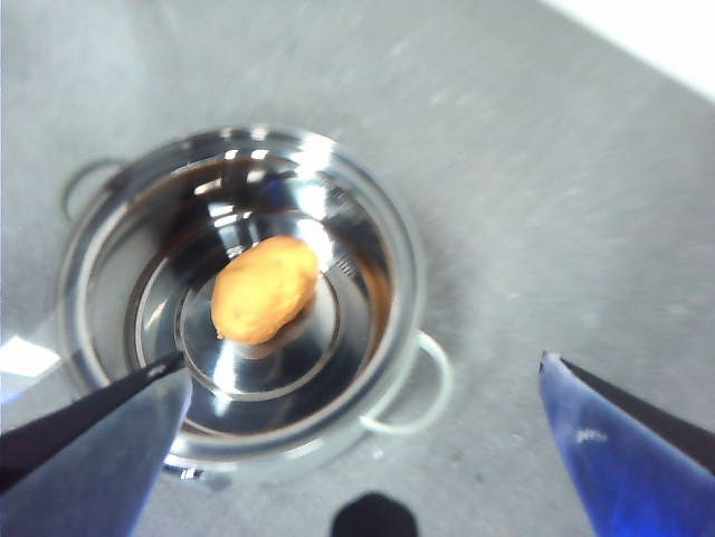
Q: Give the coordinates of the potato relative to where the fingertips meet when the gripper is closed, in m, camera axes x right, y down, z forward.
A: (-0.073, -0.010, 0.231)
